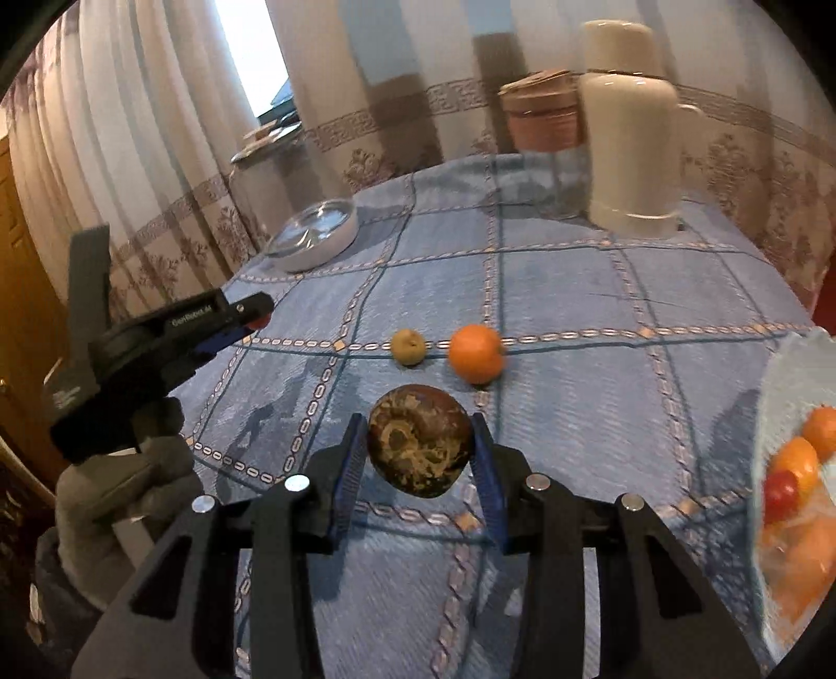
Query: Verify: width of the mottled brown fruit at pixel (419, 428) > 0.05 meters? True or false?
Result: false
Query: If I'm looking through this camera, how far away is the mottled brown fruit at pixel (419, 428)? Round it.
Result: 0.11 meters from the camera.
